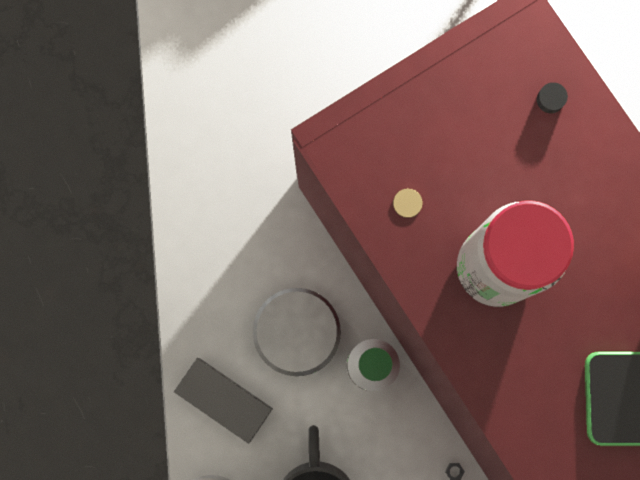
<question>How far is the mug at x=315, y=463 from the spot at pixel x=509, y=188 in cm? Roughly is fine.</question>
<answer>Around 31cm.</answer>
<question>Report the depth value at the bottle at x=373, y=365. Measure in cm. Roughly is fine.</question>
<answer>Around 96cm.</answer>
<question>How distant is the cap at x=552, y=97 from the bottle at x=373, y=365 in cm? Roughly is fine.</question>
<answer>Roughly 28cm in a straight line.</answer>
